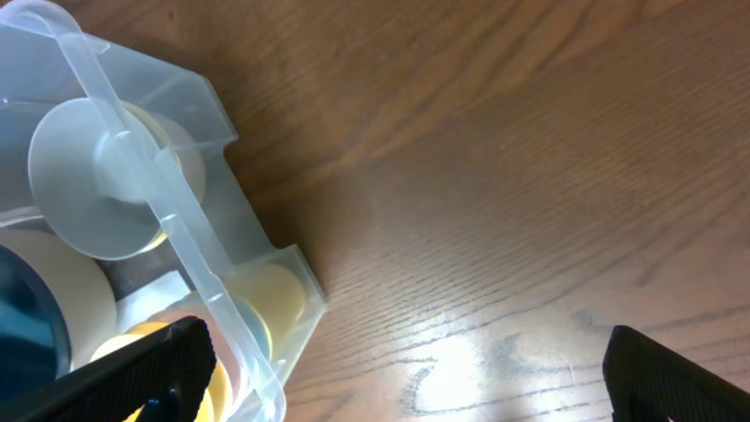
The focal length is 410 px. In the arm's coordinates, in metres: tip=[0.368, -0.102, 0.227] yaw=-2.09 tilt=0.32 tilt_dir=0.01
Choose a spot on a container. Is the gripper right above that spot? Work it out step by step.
Container: pixel (105, 200)
Where the gripper would land: (453, 203)
Offset right in the picture ≈ -0.290 m
Offset up in the picture ≈ -0.001 m
Picture right, in the arm's axes = (cos(yaw), sin(yaw)) = (cos(-2.09), sin(-2.09)) = (-0.496, -0.868)
Picture up, in the arm's axes = (-sin(yaw), cos(yaw)) = (0.868, -0.496)
Move = offset right · picture right + offset up · picture up = -0.290 · (-0.496, -0.868) + (-0.001) · (0.868, -0.496) = (0.143, 0.252) m
Target = tip + move = (0.368, -0.102) + (0.143, 0.252) = (0.511, 0.150) m
Distance to move = √(0.143² + 0.252²) = 0.290 m
Lined up (within 0.02 m)? 0.290 ≥ 0.02, so no
